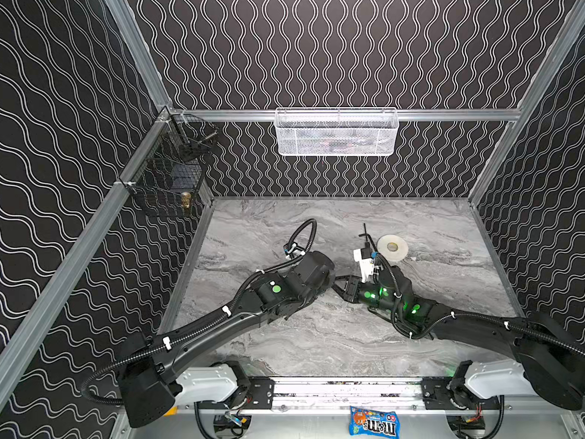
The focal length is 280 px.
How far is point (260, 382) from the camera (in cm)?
77.1
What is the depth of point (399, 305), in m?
0.61
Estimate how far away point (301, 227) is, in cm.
63.7
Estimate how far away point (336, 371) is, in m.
0.80
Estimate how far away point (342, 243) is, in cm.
107.5
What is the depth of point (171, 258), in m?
0.98
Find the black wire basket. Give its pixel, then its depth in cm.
(166, 178), 95.1 cm
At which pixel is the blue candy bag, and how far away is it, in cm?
(362, 421), 70.0 cm
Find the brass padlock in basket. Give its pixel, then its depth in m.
(186, 196), 0.824 m
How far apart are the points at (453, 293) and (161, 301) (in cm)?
98.2
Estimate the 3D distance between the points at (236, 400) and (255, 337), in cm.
21.3
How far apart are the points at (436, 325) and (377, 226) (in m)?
0.60
